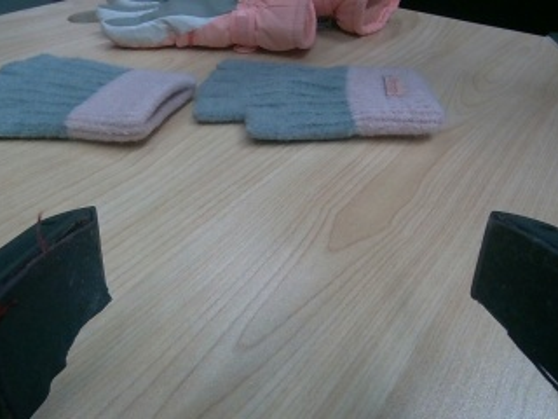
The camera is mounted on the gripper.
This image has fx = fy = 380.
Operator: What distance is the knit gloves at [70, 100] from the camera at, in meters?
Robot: Approx. 0.236 m.
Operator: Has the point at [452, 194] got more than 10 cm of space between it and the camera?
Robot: Yes.
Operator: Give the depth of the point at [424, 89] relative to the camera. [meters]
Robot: Approx. 0.253 m.
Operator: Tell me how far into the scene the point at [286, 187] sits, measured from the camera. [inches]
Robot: Approx. 7.8 in.
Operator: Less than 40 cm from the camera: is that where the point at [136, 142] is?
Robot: Yes.
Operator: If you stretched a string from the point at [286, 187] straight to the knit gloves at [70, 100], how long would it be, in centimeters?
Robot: Approx. 15.6 cm.
